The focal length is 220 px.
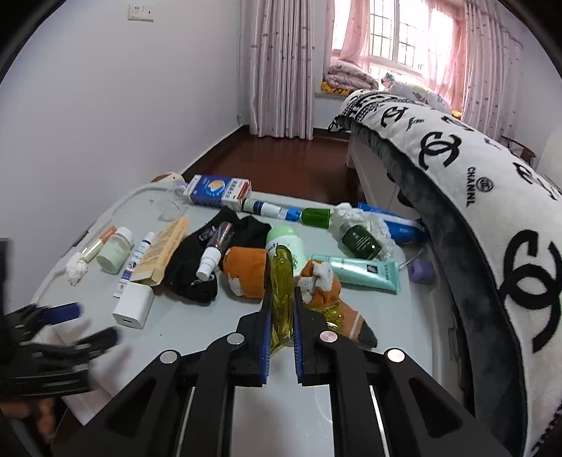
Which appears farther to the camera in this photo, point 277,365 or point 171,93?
point 171,93

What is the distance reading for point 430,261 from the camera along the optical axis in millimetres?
252

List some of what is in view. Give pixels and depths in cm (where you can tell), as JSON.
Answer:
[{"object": "crumpled yellow transparent wrapper", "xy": [282, 299]}, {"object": "pale table", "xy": [196, 327], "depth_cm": 20.5}, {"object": "black sock", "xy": [196, 274], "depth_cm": 21.7}, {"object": "orange sock", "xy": [325, 292], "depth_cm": 19.5}]

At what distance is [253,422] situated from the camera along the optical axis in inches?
5.13

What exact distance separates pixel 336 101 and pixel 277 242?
6.295 feet

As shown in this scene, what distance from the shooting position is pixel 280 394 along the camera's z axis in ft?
0.505

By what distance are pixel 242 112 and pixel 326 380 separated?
82.35 inches

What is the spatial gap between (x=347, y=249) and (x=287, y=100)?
1.765 m

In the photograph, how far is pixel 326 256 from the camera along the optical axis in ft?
0.852

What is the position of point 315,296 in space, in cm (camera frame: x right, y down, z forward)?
(3.3, 6.4, 19.8)

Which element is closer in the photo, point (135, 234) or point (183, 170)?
point (135, 234)

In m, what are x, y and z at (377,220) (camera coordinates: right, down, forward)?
(0.139, -0.014, 0.294)

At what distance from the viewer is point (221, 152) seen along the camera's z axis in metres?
1.549

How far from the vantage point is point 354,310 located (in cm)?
20.6

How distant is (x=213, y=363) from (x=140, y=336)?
203mm

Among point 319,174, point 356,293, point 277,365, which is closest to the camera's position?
point 277,365

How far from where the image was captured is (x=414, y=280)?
9.75 inches

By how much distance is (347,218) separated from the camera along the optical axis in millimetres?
301
